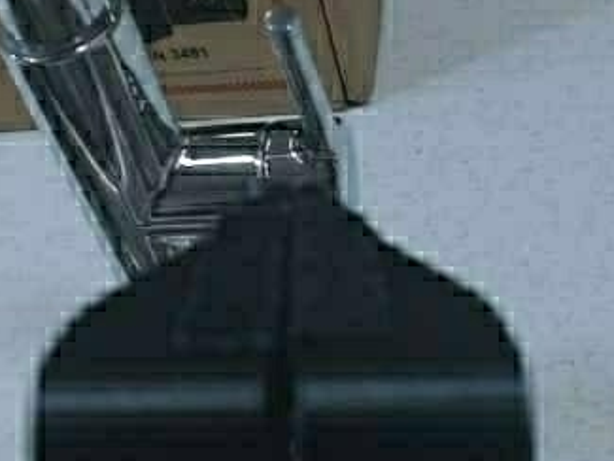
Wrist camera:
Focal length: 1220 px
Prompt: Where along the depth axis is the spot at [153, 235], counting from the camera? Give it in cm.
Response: 38.7 centimetres

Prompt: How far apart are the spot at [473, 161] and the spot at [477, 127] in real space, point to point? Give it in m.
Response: 0.025 metres

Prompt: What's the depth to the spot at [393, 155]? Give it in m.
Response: 0.629 metres

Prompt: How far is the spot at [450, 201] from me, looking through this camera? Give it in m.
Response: 0.600 metres

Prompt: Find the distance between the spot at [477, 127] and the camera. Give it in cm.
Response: 62.9 centimetres

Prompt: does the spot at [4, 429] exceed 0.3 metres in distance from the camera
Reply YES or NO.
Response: YES

